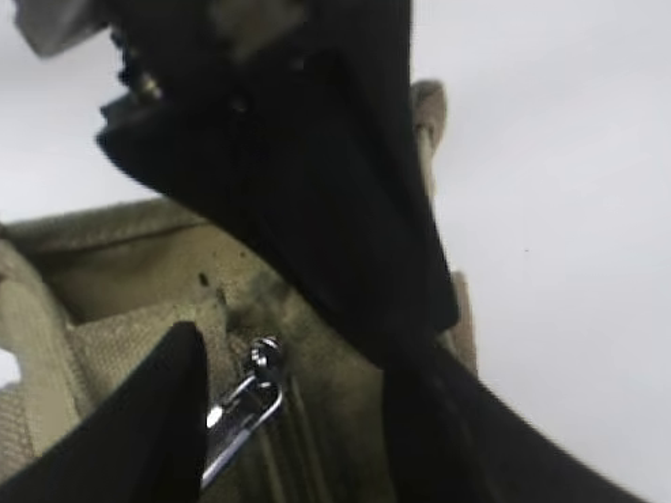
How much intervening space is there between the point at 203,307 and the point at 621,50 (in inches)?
12.23

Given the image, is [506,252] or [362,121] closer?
[362,121]

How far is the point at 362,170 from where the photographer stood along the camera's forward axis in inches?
4.16

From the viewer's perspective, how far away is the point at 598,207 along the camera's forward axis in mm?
317

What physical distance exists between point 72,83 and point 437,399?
0.269 metres

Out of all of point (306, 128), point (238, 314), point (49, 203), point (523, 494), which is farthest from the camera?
point (49, 203)

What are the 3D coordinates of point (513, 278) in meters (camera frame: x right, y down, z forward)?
(0.079, 0.012, 0.300)

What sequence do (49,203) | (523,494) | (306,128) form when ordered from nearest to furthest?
(523,494) → (306,128) → (49,203)

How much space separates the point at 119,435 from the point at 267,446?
4.4cm

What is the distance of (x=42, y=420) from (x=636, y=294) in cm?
26.4

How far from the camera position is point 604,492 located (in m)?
0.071

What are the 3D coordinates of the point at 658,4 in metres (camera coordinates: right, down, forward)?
(0.172, -0.132, 0.365)

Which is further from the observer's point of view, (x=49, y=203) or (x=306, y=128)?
(x=49, y=203)

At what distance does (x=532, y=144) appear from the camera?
324 millimetres

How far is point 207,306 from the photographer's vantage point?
0.116 metres

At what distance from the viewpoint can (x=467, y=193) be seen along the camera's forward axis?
31.0 cm

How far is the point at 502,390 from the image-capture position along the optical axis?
0.282 meters

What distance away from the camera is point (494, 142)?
321 millimetres

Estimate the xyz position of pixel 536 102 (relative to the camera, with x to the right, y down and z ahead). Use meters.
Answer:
(0.099, -0.073, 0.332)

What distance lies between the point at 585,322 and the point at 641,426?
0.152 feet

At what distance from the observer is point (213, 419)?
117mm

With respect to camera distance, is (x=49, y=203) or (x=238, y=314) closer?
(x=238, y=314)

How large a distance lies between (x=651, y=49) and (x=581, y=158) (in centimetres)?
8.0
